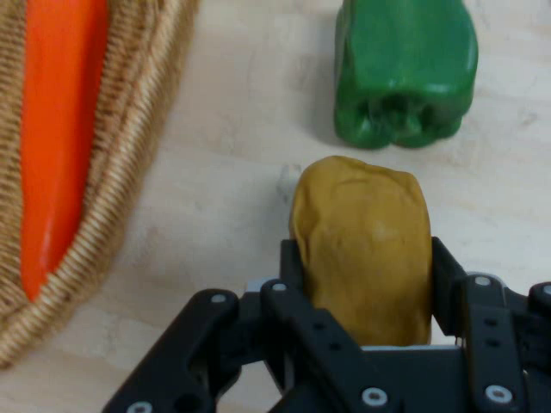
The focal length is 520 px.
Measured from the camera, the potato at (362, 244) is 0.176 meters away.
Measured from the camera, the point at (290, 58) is 0.306 meters away.
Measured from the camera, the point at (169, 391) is 0.101 meters away.
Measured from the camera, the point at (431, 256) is 0.180 meters away.
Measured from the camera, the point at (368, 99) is 0.242 meters away.
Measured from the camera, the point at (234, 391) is 0.246 meters away.
